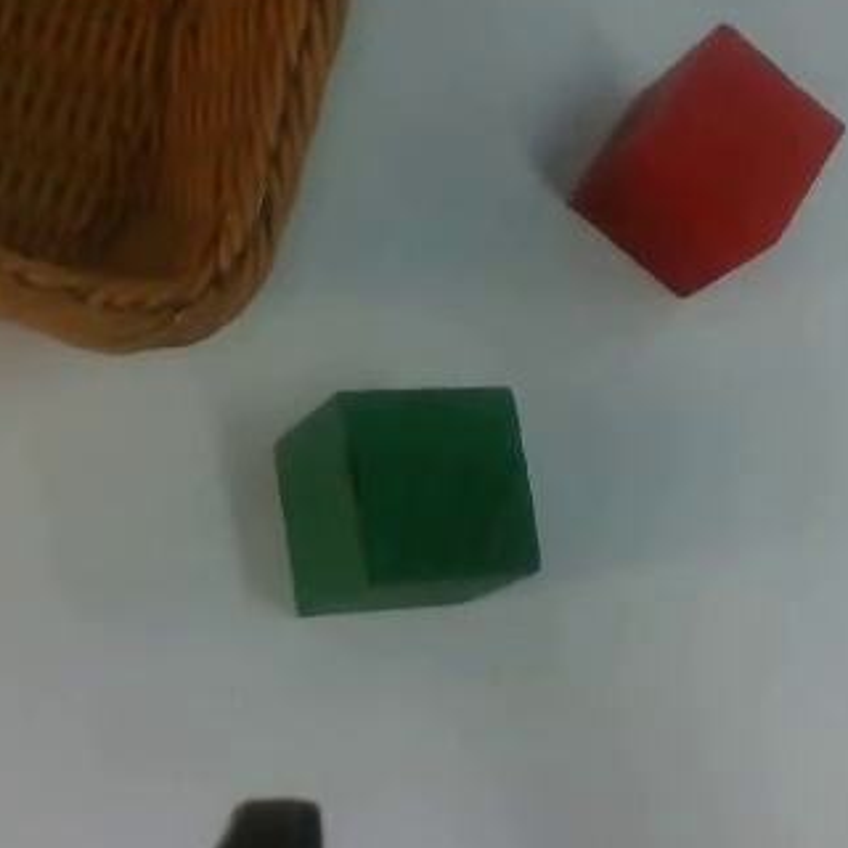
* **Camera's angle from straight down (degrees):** 30 degrees
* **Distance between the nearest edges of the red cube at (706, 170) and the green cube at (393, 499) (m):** 0.091 m
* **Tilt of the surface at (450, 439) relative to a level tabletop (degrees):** 0 degrees
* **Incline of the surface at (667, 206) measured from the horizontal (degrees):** 87 degrees
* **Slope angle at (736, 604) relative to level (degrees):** 0 degrees
